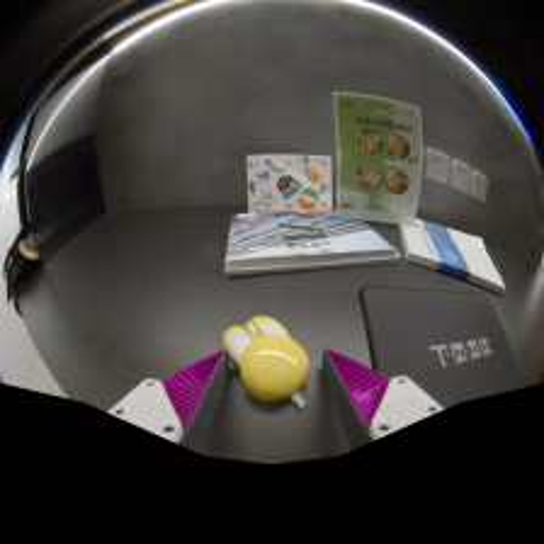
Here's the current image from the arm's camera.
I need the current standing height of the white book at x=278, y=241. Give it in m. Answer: 0.021 m
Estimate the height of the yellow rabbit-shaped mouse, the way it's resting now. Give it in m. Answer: 0.053 m
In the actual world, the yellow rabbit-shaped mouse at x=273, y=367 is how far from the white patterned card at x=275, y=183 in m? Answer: 0.455 m
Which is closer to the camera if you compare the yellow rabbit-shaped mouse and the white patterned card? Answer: the yellow rabbit-shaped mouse
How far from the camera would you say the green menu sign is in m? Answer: 0.359 m
